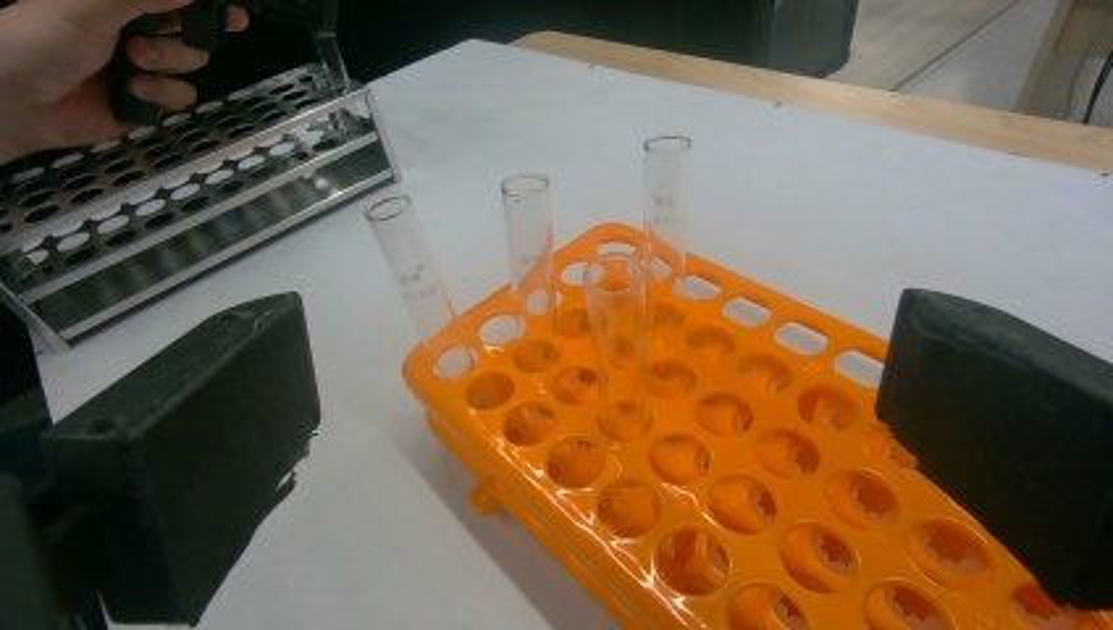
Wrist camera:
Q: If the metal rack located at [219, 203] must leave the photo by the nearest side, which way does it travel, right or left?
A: left
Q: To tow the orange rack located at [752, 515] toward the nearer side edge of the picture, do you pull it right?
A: yes
